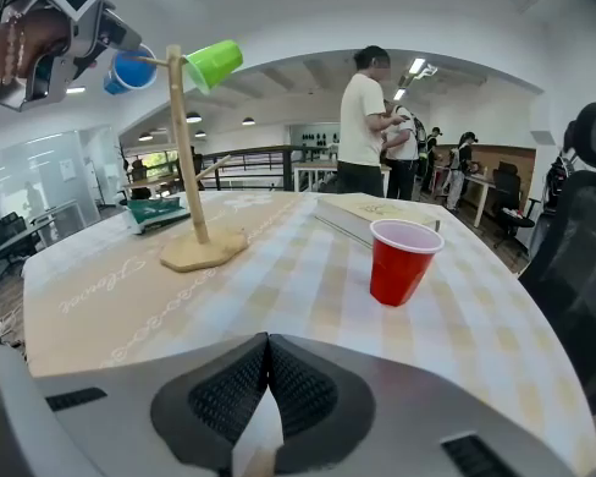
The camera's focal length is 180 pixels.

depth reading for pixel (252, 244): 32.6 cm
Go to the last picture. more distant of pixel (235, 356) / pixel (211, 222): pixel (211, 222)
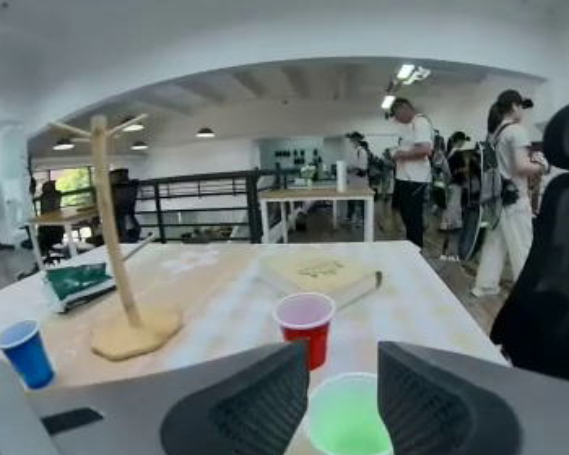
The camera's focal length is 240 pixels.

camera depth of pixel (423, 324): 31.8 cm
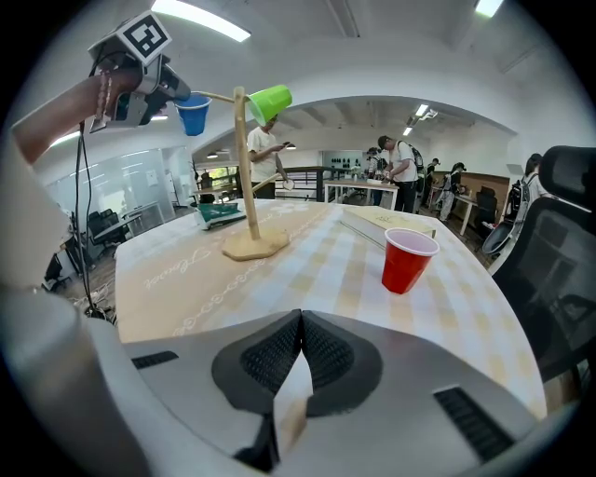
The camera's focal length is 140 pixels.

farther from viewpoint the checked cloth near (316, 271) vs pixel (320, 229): pixel (320, 229)
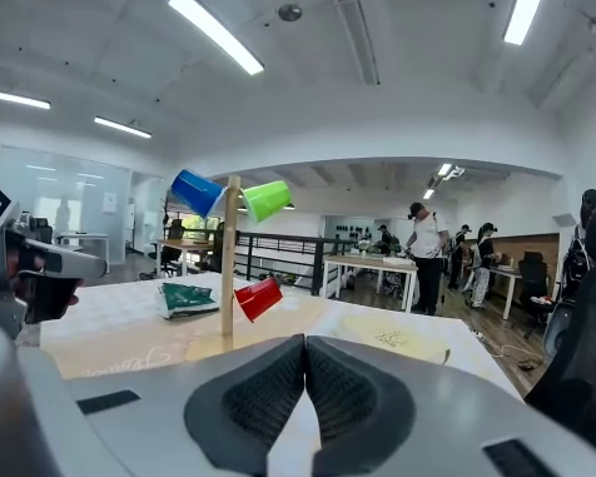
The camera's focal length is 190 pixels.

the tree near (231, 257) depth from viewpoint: 32.2 cm
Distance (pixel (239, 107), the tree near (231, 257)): 444.1 cm
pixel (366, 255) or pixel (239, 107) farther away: pixel (239, 107)
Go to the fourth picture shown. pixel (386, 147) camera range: 242.0 cm
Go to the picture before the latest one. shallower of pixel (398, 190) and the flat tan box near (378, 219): the flat tan box near (378, 219)
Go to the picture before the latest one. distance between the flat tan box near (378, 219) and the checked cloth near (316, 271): 21.2 cm
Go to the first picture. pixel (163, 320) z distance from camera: 16.0 cm
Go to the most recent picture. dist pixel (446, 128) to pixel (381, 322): 299.9 cm
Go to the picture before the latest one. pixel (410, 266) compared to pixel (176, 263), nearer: pixel (410, 266)
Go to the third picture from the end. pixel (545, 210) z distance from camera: 40.1 cm
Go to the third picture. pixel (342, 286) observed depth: 20.2 cm
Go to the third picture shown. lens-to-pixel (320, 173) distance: 251.5 cm
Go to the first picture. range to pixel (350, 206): 37.2 cm
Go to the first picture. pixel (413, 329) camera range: 16.5 cm
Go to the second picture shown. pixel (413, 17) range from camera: 194.2 cm
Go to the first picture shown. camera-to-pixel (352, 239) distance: 34.5 cm
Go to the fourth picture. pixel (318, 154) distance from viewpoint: 288.4 cm
